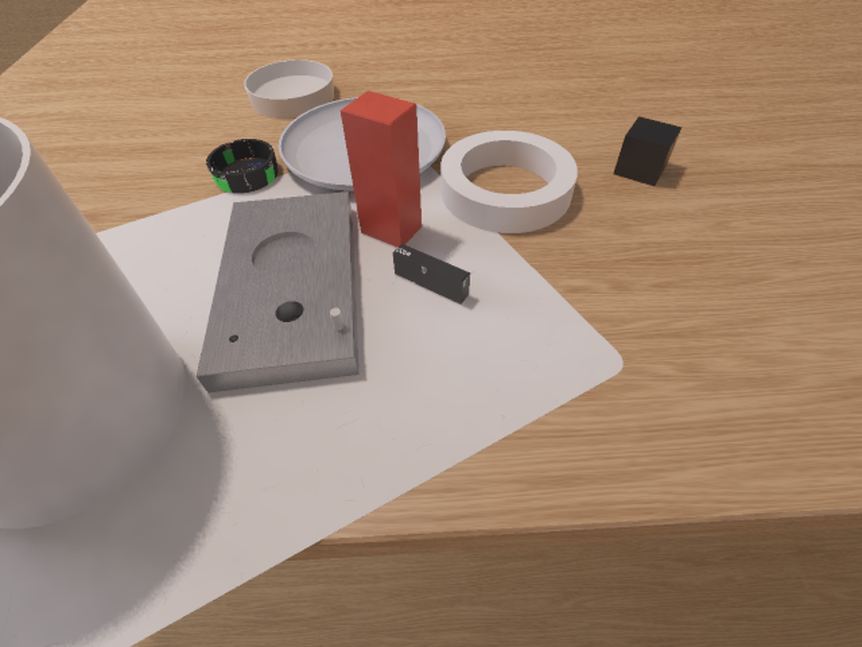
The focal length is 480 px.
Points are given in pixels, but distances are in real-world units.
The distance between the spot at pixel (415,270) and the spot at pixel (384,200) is 5.4 centimetres.
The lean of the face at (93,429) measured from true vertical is 1 deg.
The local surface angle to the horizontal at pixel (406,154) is 90 deg.
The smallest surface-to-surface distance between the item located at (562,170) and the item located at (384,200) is 2.9 centimetres.
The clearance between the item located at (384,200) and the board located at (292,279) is 0.6 centimetres.
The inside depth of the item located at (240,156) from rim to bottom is 1.6 centimetres.
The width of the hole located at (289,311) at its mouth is 1.7 centimetres.
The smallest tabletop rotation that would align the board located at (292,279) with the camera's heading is 6 deg.
